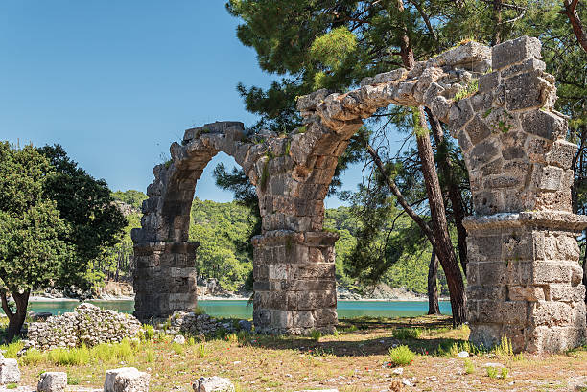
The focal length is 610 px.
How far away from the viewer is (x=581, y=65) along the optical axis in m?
12.4

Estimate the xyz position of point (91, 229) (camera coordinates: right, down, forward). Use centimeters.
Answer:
(-463, 77, 1389)

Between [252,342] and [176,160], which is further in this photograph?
[176,160]

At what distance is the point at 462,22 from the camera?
37.0 ft

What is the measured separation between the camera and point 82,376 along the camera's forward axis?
7.78 metres

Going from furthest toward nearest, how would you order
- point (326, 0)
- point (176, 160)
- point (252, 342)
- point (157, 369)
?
point (176, 160) → point (326, 0) → point (252, 342) → point (157, 369)

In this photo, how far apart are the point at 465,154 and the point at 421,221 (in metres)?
5.25

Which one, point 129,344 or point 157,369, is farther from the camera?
point 129,344

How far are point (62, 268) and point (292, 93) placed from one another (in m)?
6.26

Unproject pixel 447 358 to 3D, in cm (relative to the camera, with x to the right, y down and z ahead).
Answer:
(179, 189, 703)

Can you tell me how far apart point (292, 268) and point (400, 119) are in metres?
4.49

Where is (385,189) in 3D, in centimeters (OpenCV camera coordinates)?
(217, -16, 1436)

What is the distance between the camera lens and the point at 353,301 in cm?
6194

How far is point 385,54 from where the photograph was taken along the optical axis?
12445 millimetres

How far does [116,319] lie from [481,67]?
7275 mm

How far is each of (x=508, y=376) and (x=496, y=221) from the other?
2011 mm

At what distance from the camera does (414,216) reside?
1323cm

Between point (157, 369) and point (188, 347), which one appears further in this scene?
point (188, 347)

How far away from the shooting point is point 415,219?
13164 mm

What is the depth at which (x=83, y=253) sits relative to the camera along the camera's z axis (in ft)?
44.6

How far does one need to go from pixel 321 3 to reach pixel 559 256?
7551mm

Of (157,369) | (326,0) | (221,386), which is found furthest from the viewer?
(326,0)

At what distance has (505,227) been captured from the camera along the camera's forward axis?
733 centimetres
